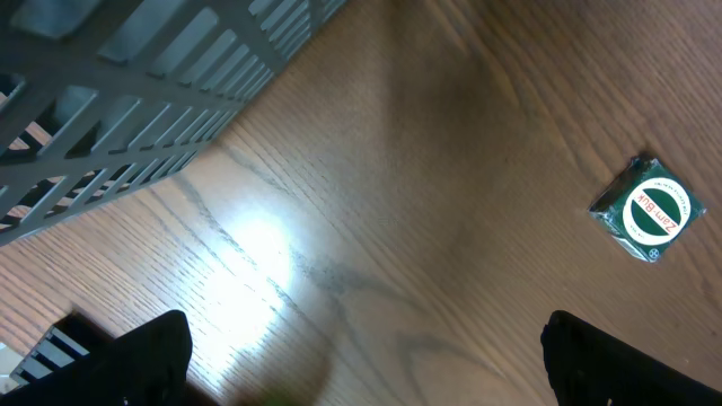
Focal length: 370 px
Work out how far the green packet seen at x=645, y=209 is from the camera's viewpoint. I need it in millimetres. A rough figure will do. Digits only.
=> 301
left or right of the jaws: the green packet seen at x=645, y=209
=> right
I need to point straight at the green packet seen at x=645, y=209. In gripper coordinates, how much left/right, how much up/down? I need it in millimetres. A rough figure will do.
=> 235 to the right, 64 down
